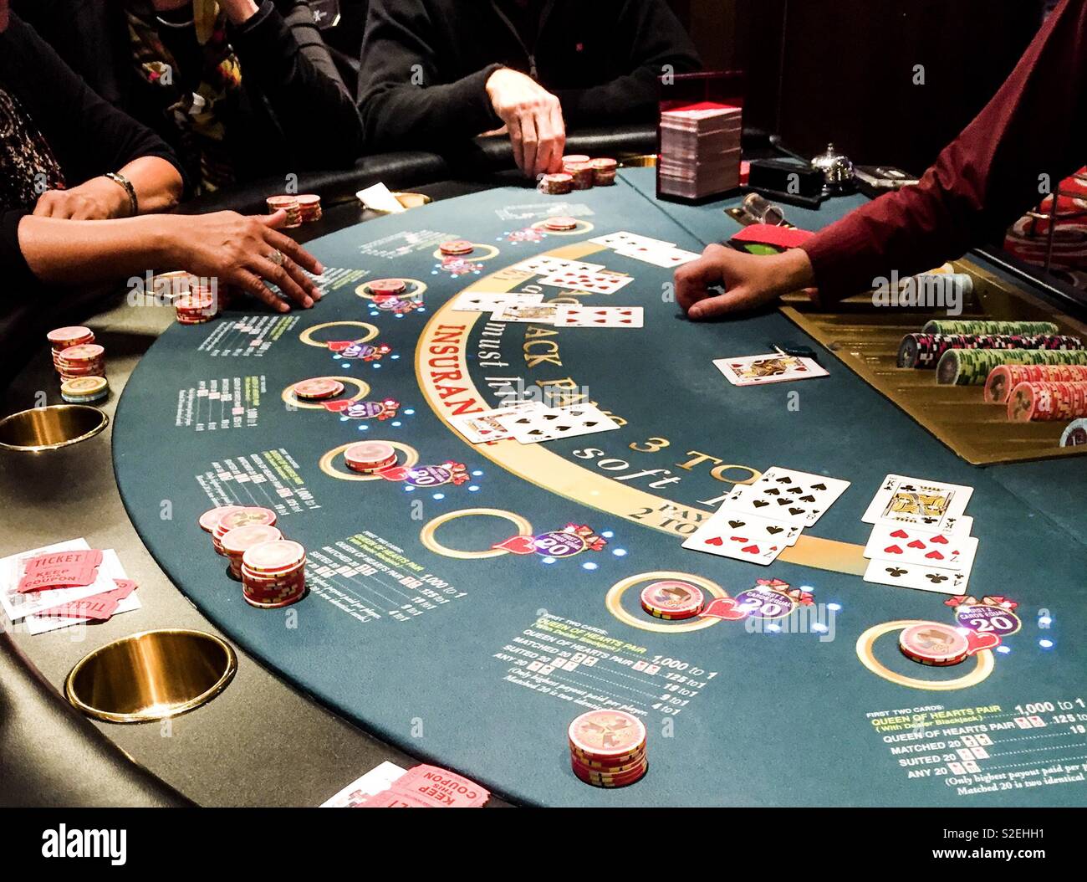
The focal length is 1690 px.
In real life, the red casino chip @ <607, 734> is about four centimetres long.
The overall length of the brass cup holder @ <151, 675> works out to ten centimetres.
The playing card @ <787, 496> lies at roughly one hundred seven centimetres from the camera.
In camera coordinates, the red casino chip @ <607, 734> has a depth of eighty-five centimetres.
